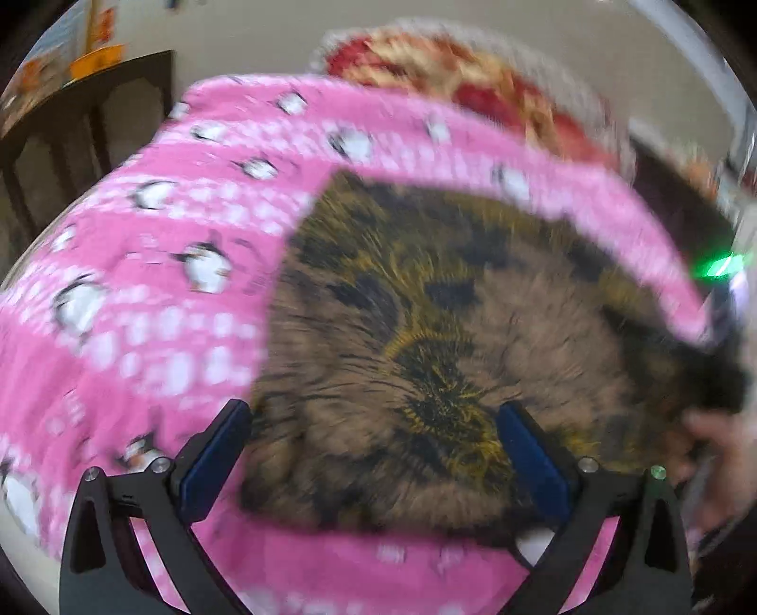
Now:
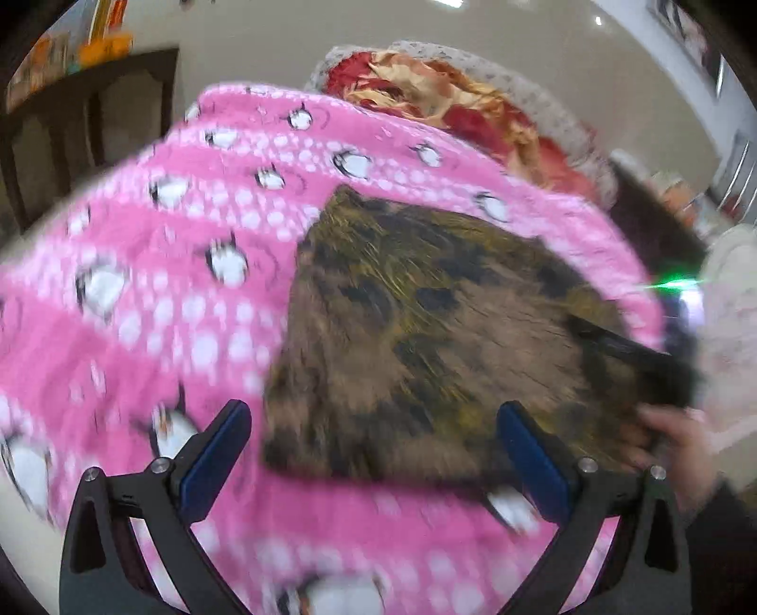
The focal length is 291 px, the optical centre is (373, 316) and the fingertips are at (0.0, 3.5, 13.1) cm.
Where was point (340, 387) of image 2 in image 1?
[327, 418]
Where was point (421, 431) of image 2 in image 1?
[429, 466]
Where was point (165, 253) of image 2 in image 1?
[143, 260]
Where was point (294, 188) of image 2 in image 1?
[288, 175]
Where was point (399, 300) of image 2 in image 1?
[405, 298]
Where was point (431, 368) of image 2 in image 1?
[444, 381]
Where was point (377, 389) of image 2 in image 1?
[374, 416]
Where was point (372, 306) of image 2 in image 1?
[371, 308]
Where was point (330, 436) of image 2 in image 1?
[316, 480]
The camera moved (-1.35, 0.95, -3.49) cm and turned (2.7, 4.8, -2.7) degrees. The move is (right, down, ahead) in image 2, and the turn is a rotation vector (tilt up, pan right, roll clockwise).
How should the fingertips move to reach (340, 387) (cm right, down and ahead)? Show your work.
In image 1: (327, 418)
Lens distortion: small
Without the rotation = (327, 418) rotated by (-2.7, -4.8, 2.7) degrees = (295, 433)
Shift in y = 433 - 387 = 46 px
Pixels from centre = 433 - 316 = 117 px
Depth = (focal length * move down - pixels from centre * move ahead) / shift = (291 * 0.95 - 117 * (-3.49)) / 46 = (276.45 - (-408.33)) / 46 = 684.78 / 46 = 14.9 cm
Right of the camera = (x - centre x) * depth / focal length = (340 - 373) * 14.9 / 291 = -1.7 cm
Down from the camera = (y - centre y) * depth / focal length = (387 - 316) * 14.9 / 291 = 3.6 cm
From the fingertips = (right, down, depth) - fingertips = (-1.7, 3.6, 14.9) - (0.0, 3.5, 13.1) = (-1.7, 0.1, 1.8) cm
If I closed now, would that point be between the fingertips? no
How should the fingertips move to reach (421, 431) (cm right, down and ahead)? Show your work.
In image 1: (429, 466)
Lens distortion: too large to triangulate
Estimated depth: about 14.7 cm
Right of the camera: about 2.6 cm
Down from the camera: about 6.2 cm
From the fingertips = (right, down, depth) - fingertips = (2.6, 6.2, 14.7) - (0.0, 3.5, 13.1) = (2.6, 2.7, 1.6) cm
If I closed now, would that point be between the fingertips? no
